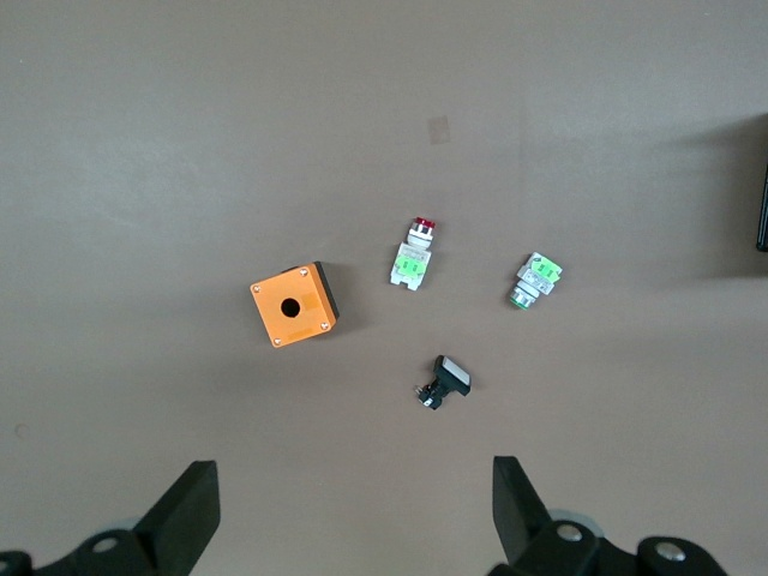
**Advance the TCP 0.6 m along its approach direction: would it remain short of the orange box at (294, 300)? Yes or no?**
no

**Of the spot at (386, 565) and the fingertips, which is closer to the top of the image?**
the fingertips

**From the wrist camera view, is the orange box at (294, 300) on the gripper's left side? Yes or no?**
yes

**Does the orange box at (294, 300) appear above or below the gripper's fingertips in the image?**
above

